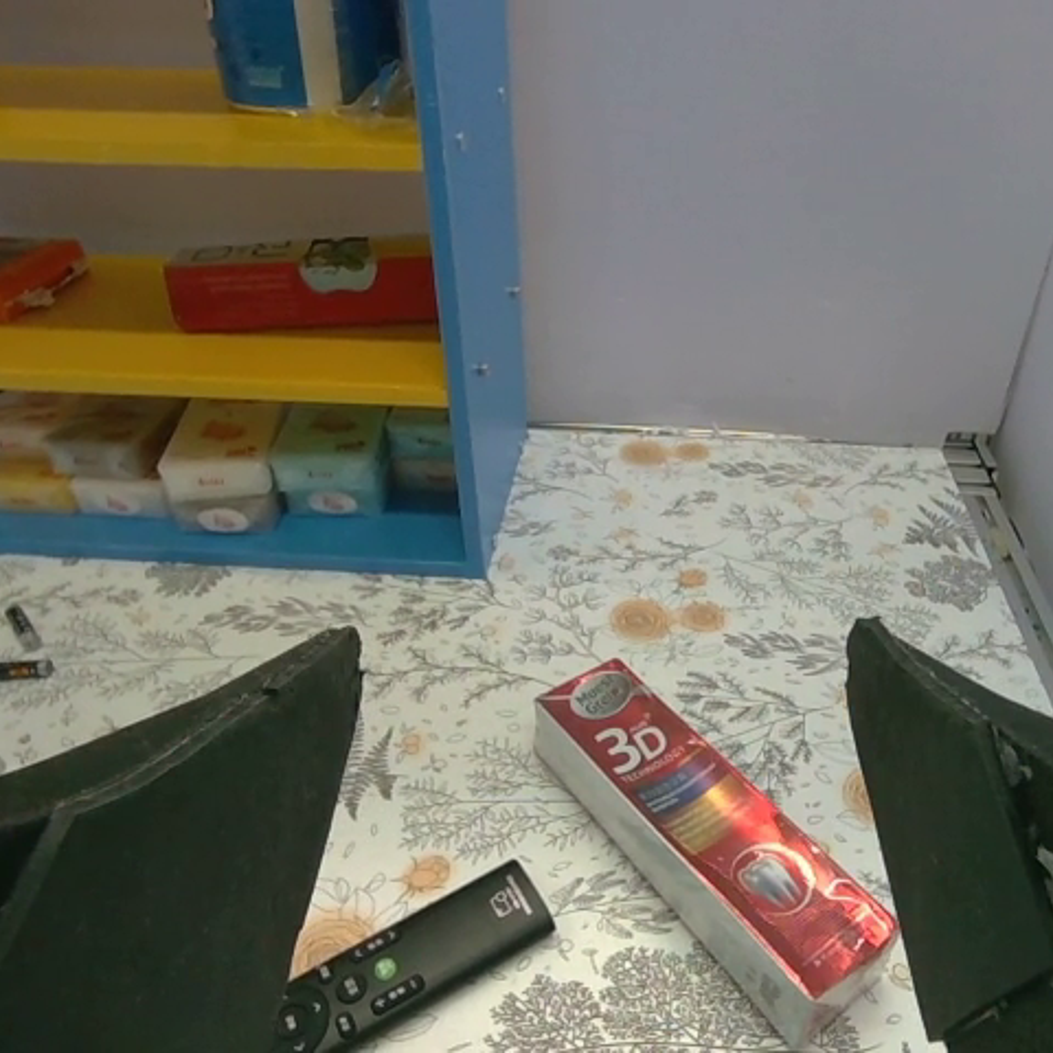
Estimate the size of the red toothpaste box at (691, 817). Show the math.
True size ~ 19.5 cm
Edges: (569, 684), (854, 994)
Apparent size = sqrt((854 - 569)**2 + (994 - 684)**2) = 421 px
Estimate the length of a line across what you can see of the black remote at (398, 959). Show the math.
True size ~ 3.5 cm
Edges: (383, 932), (424, 1005)
Apparent size = sqrt((424 - 383)**2 + (1005 - 932)**2) = 84 px
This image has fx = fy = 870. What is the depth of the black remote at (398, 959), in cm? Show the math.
Distance = focal length * true size / apparent size = 870 * 3.5 / 84 = 36.2 cm
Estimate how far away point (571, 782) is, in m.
0.439
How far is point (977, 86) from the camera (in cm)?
59.1
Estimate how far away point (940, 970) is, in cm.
10.7
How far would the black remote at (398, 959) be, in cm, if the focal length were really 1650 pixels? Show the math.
Distance = focal length * true size / apparent size = 1650 * 3.5 / 84 = 68.8 cm
